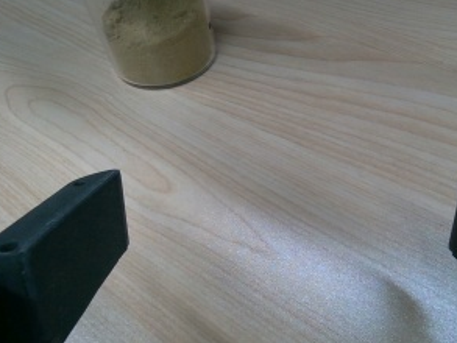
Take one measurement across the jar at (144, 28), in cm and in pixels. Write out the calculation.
Physical size ≈ 4.7 cm
Edges: (97, 28), (211, 28)
Apparent size = 211 − 97 = 114 px
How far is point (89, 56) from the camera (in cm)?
17.0
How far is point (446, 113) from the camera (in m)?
0.134
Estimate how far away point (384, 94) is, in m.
0.142
